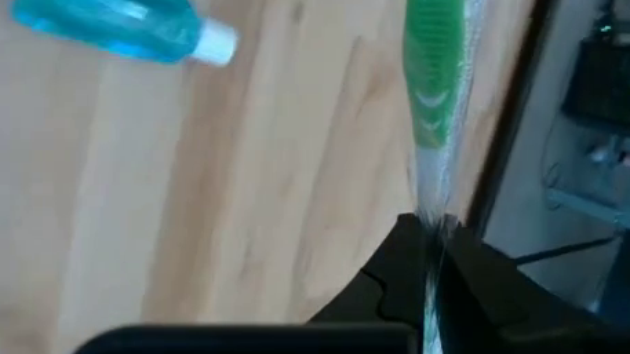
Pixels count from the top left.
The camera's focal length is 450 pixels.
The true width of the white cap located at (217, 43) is 0.7 in.
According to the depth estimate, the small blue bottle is 7.4 in from the camera.
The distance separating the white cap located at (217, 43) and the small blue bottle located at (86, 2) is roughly 2.4 in.
